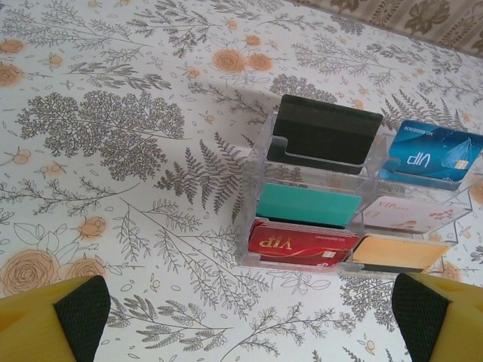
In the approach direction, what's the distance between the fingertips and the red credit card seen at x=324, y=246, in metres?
Approx. 0.135 m
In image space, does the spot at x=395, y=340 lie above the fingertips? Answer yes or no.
No
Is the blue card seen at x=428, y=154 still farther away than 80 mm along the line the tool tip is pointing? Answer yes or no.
Yes
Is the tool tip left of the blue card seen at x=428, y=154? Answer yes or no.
Yes
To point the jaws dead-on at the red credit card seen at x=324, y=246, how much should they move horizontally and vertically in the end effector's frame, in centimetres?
6.8 cm to the right, then 9.0 cm down
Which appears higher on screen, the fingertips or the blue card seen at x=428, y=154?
The blue card seen at x=428, y=154
